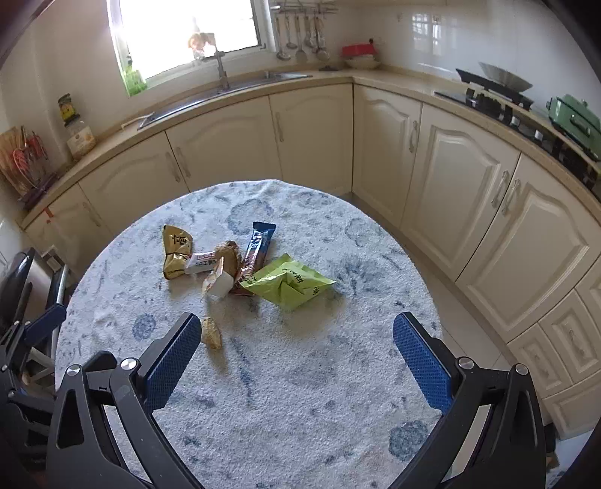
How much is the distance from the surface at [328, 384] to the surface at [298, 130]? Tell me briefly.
The distance is about 96.9 centimeters.
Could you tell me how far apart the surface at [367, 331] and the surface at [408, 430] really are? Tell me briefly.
roughly 10.6 centimeters
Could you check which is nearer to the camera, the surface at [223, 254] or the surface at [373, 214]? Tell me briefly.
Looks like the surface at [223, 254].
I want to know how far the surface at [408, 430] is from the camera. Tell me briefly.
Its depth is about 13.1 centimeters.
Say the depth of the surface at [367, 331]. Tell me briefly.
The surface at [367, 331] sits about 20.2 centimeters away.
